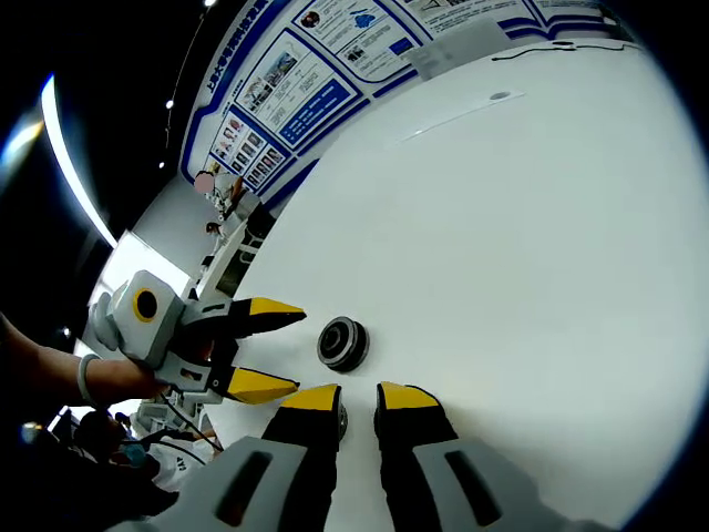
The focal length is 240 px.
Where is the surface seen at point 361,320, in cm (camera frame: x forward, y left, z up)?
(19.8, -0.2, -4.0)

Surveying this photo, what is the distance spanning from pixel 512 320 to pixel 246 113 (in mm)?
3043

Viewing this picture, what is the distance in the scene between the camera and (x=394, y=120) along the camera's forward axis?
0.531m

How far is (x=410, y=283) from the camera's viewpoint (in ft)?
0.603

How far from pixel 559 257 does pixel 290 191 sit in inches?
132.29

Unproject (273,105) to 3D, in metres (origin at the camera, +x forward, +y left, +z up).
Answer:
(1.921, 0.921, 1.803)

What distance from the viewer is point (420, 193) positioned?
24.7 cm

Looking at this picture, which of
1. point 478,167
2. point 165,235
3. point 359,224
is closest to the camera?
point 478,167

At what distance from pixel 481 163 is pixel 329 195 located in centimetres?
33.1

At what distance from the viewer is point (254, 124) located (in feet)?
7.123

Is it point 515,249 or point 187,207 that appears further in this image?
point 187,207

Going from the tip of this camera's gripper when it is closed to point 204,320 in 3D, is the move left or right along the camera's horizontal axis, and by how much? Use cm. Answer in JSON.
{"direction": "left", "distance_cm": 14.2}

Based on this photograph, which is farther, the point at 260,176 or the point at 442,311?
the point at 260,176

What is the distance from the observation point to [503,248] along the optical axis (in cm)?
14.0

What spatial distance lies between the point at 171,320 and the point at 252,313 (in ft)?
0.273

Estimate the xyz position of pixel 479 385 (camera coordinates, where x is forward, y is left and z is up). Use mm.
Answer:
(105, -65, -60)

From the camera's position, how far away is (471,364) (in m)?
0.115

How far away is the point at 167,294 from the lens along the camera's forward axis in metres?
0.159

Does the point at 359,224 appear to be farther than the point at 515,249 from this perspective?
Yes

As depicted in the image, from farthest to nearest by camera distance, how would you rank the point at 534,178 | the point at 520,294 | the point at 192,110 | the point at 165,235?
1. the point at 165,235
2. the point at 192,110
3. the point at 534,178
4. the point at 520,294

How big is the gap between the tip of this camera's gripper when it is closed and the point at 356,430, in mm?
48

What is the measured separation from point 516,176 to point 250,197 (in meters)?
2.319

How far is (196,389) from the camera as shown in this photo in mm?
128

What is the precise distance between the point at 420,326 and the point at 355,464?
10.8 centimetres

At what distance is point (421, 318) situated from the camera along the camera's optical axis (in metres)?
0.158

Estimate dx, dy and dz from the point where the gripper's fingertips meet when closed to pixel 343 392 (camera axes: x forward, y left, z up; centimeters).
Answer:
(3.8, 1.6, -2.9)

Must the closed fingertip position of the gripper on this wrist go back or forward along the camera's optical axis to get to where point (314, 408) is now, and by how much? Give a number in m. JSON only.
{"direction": "back", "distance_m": 0.049}
